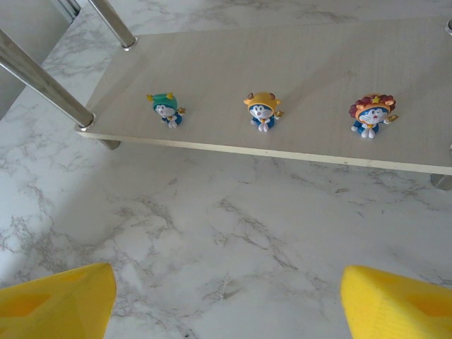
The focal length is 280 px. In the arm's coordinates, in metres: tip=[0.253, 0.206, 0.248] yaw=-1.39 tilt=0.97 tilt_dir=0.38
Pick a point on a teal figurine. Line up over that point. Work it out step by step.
Teal figurine: at (165, 102)
Where the gripper would land: (288, 312)
Gap right in the image ≈ -0.109 m
Gap up in the image ≈ 0.213 m
Image right, in the arm's axes = (cos(yaw), sin(yaw)) = (cos(-1.39), sin(-1.39)) = (0.180, -0.984)
Image up, in the arm's axes = (-sin(yaw), cos(yaw)) = (0.984, 0.180)
Move = gap right * image right + gap up * image up = -0.109 * (0.180, -0.984) + 0.213 * (0.984, 0.180) = (0.190, 0.146) m
New position = tip + move = (0.253, 0.206) + (0.190, 0.146) = (0.443, 0.352) m
Length of the move = sqrt(0.190^2 + 0.146^2) = 0.240 m
Already lined up (within 0.02 m)? 0.240 >= 0.02, so no
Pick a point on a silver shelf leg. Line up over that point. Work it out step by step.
Silver shelf leg: at (16, 61)
Where the gripper would land: (288, 312)
Gap right in the image ≈ -0.256 m
Gap up in the image ≈ 0.240 m
Image right, in the arm's axes = (cos(yaw), sin(yaw)) = (cos(-1.39), sin(-1.39)) = (0.180, -0.984)
Image up, in the arm's axes = (-sin(yaw), cos(yaw)) = (0.984, 0.180)
Move = gap right * image right + gap up * image up = -0.256 * (0.180, -0.984) + 0.240 * (0.984, 0.180) = (0.190, 0.295) m
New position = tip + move = (0.253, 0.206) + (0.190, 0.295) = (0.443, 0.501) m
Length of the move = sqrt(0.190^2 + 0.295^2) = 0.351 m
Already lined up (within 0.02 m)? 0.351 >= 0.02, so no
